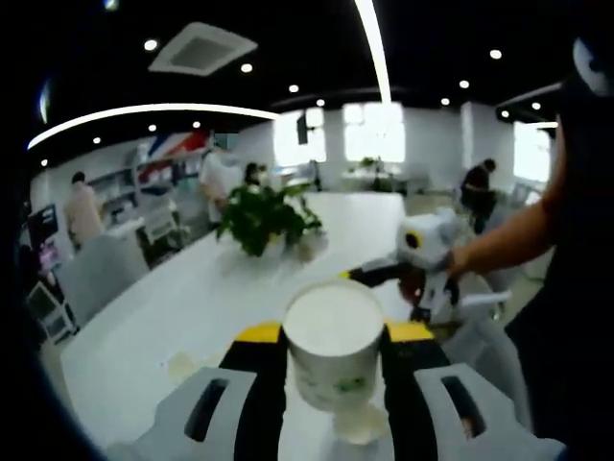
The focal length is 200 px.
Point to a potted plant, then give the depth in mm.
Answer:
(261,217), 664 mm

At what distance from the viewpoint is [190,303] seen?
0.558 m

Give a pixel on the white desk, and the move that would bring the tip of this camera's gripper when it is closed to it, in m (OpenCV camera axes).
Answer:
[192,307], offset (-0.448, 0.187, 0.416)

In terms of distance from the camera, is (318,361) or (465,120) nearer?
(318,361)

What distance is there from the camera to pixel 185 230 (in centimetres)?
161.5

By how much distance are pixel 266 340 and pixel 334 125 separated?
19.710 ft

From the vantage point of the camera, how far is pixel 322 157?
5636 mm

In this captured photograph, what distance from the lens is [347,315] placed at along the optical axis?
9.4cm

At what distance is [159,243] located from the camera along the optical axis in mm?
2263

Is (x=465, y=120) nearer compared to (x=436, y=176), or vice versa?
(x=465, y=120)

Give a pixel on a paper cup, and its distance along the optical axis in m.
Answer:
(334, 346), 0.081 m

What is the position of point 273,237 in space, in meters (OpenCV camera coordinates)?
(-0.200, 0.006, 0.741)

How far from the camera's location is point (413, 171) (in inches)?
195.59

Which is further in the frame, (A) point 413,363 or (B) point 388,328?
(B) point 388,328

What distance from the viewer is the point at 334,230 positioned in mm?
1071

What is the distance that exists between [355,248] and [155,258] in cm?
299.5

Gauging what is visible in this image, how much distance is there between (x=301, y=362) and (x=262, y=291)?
23.35 inches

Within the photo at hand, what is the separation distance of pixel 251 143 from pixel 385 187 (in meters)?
5.169

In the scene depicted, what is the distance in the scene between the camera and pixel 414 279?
0.270 meters

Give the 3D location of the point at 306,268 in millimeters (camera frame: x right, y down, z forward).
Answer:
(-79, 120, 753)
